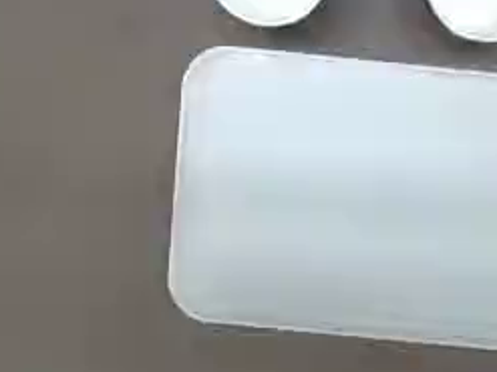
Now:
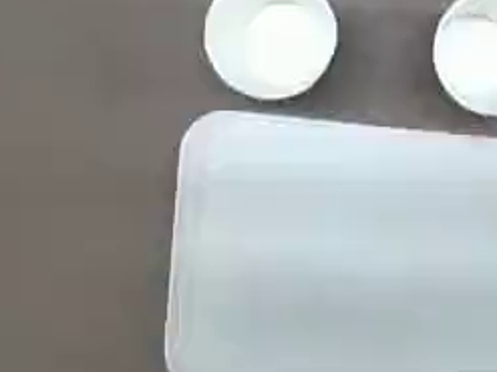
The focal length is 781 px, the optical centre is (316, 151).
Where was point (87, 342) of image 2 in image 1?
[93, 272]
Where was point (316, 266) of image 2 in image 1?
[314, 196]
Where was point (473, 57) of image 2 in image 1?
out of view
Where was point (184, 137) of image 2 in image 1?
[186, 74]
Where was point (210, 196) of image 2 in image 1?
[211, 129]
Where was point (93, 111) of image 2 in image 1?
[98, 47]
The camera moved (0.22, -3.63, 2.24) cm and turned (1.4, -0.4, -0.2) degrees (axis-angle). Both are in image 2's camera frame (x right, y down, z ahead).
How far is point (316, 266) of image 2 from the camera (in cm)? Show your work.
In image 1: (314, 196)
Lens distortion: small
Without the rotation = (314, 196) rotated by (-1.4, 0.4, 0.2) degrees = (319, 215)
Parallax in y = 215 - 266 = -51 px
Pixels from centre = 215 - 151 = 64 px
Depth = (focal length * move down - pixels from centre * move ahead) / parallax = (781 * (-3.63) - 64 * 2.24) / (-51) = (-2835.03 - 143.36) / (-51) = -2978.39 / (-51) = 58.4 cm
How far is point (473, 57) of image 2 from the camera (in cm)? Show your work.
In image 1: out of view, so can't triangulate
Depth by eye ≈ 56.2 cm
